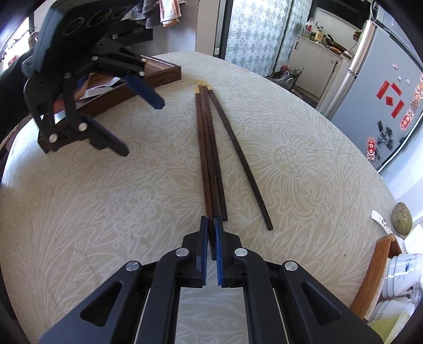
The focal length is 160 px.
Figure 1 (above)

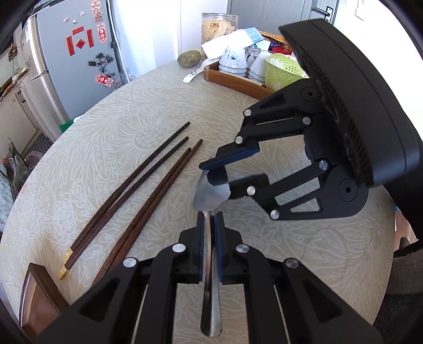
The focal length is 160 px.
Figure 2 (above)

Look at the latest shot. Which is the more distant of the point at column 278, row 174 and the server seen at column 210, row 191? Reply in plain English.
It's the point at column 278, row 174.
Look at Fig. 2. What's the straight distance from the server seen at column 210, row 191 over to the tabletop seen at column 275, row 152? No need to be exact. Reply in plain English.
I get 5in.
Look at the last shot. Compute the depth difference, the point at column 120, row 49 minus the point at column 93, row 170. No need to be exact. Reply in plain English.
My estimate is 14in.
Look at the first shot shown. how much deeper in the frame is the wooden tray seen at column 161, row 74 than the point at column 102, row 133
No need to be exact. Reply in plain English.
5in, approximately.
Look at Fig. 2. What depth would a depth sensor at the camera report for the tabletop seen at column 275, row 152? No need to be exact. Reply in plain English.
8in.
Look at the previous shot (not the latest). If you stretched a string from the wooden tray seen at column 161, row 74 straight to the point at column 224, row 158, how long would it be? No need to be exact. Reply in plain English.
Around 8in, point to point.
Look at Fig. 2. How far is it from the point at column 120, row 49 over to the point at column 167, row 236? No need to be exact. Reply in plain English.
Somewhere around 36in.
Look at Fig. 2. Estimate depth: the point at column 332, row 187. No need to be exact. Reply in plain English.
Approximately 4in.
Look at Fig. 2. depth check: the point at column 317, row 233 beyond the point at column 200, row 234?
Yes.
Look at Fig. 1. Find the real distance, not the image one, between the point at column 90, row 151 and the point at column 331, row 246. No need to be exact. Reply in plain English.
Close to 12in.
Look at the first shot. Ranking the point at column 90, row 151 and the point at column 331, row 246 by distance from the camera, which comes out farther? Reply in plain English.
The point at column 90, row 151 lies farther out.
